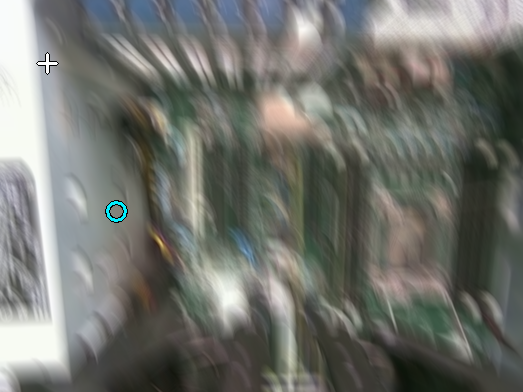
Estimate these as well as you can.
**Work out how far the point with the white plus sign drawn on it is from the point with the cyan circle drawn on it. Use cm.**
About 10.3 centimetres

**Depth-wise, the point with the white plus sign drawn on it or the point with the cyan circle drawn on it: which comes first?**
The point with the white plus sign drawn on it

